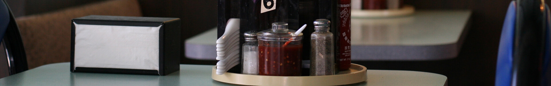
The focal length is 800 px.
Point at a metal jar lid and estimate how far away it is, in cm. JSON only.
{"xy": [278, 32], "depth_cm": 143.3}
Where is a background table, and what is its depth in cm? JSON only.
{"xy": [381, 36], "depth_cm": 250.8}
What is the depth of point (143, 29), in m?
1.625
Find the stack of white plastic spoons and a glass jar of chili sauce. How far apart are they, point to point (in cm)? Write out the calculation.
Stack of white plastic spoons: at (228, 47), depth: about 148.9 cm
Glass jar of chili sauce: at (279, 51), depth: about 144.0 cm
Offset across the image: about 9.6 cm
Depth offset = 148.9 - 144.0 = 4.9 cm
Straight-line distance = sqrt(offset across the image^2 + depth offset^2) = sqrt(9.6^2 + 4.9^2) = 10.8 cm
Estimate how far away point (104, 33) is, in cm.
166.2
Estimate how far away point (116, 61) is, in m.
1.661
